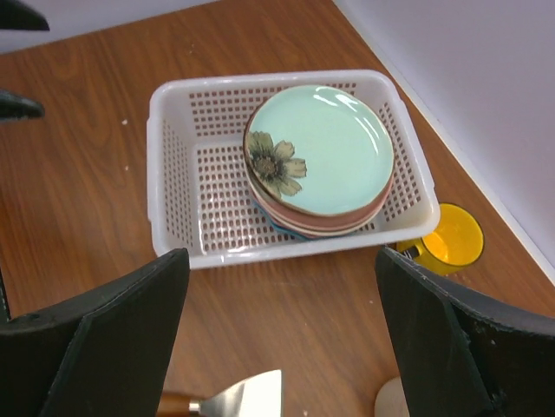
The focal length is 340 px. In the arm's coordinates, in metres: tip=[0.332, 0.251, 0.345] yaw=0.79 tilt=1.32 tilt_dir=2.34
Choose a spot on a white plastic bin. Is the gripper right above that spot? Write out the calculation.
White plastic bin: pixel (203, 212)
Spot straight below the gripper: (259, 334)
Offset right in the picture ≈ -0.089 m
Offset up in the picture ≈ 0.168 m
Picture right, in the arm's axes = (cos(yaw), sin(yaw)) = (cos(0.79), sin(0.79)) = (0.704, 0.710)
Picture up, in the arm's axes = (-sin(yaw), cos(yaw)) = (-0.710, 0.704)
Move = offset right × picture right + offset up × picture up = -0.089 × (0.704, 0.710) + 0.168 × (-0.710, 0.704) = (-0.182, 0.055) m
Target = tip + move = (0.332, 0.251) + (-0.182, 0.055) = (0.150, 0.306) m
Distance to move = √((-0.182)² + 0.055²) = 0.190 m
Lined up (within 0.02 m)? 0.190 ≥ 0.02, so no
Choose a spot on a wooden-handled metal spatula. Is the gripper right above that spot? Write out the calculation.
Wooden-handled metal spatula: pixel (255, 397)
Spot straight below the gripper: (259, 334)
Offset right in the picture ≈ -0.003 m
Offset up in the picture ≈ -0.074 m
Picture right, in the arm's axes = (cos(yaw), sin(yaw)) = (cos(0.79), sin(0.79)) = (0.704, 0.710)
Picture up, in the arm's axes = (-sin(yaw), cos(yaw)) = (-0.710, 0.704)
Move = offset right × picture right + offset up × picture up = -0.003 × (0.704, 0.710) + (-0.074) × (-0.710, 0.704) = (0.050, -0.054) m
Target = tip + move = (0.332, 0.251) + (0.050, -0.054) = (0.382, 0.197) m
Distance to move = √(0.050² + (-0.054)²) = 0.074 m
Lined up (within 0.02 m)? 0.074 ≥ 0.02, so no
